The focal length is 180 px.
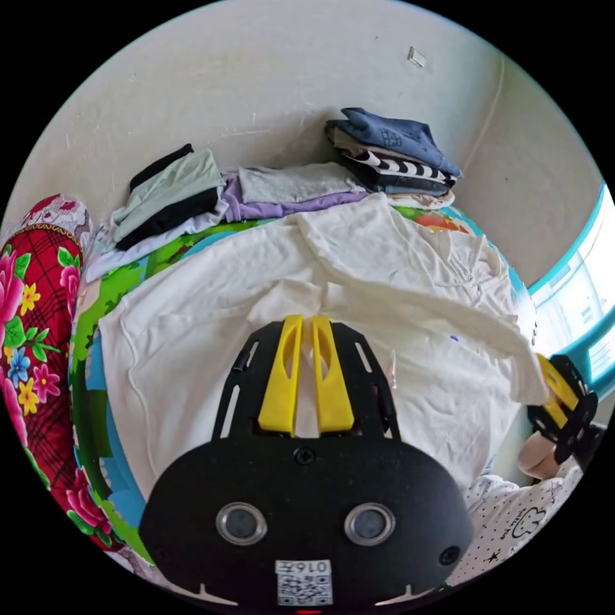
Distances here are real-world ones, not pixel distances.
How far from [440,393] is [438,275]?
10.19 inches

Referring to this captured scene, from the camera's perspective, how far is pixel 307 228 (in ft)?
1.119

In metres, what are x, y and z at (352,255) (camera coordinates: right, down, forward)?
(0.082, -0.115, 0.343)

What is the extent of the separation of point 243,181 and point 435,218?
26.34 inches

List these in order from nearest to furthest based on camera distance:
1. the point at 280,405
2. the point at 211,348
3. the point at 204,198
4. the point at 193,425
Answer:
the point at 280,405 < the point at 193,425 < the point at 211,348 < the point at 204,198

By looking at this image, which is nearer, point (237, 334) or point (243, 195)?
point (237, 334)

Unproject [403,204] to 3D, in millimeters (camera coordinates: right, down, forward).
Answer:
(325, -382, 510)

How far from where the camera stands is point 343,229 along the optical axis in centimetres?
37.5

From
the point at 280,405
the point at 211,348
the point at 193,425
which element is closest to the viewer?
the point at 280,405

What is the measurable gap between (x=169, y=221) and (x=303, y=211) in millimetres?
318

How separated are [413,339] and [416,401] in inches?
3.81

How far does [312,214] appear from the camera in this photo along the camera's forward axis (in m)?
0.370

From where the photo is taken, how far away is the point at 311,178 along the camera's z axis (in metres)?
0.444

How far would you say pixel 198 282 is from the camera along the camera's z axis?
0.888 ft

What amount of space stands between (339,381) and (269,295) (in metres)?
0.200

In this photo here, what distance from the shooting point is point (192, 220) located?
0.338m

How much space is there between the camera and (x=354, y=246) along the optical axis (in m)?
0.356

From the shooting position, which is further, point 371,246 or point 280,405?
point 371,246

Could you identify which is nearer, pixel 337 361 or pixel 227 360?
pixel 337 361

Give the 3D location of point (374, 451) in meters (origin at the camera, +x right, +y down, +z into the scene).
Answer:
(0.021, 0.044, 0.046)

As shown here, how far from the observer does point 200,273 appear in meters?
0.277

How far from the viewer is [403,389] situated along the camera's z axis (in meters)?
0.204

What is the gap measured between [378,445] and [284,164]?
0.840m
